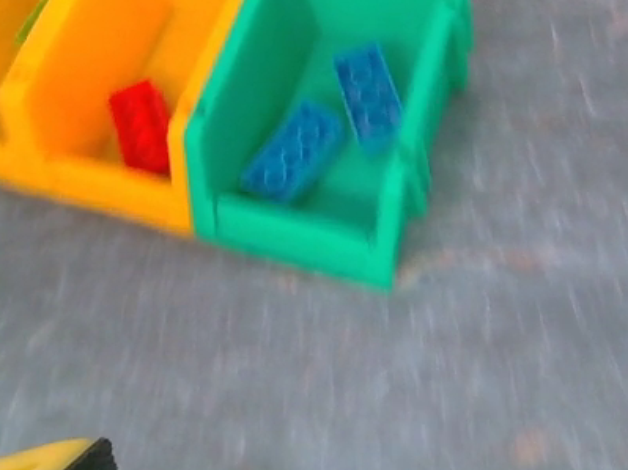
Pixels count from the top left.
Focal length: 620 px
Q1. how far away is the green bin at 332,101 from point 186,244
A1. Approx. 0.132 metres.

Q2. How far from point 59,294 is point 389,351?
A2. Approx. 0.223 metres.

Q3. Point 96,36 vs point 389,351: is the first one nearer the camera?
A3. No.

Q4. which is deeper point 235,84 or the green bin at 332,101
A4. The green bin at 332,101.

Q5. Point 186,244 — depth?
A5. Approx. 0.401 metres.

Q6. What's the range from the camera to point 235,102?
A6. Approx. 0.349 metres.

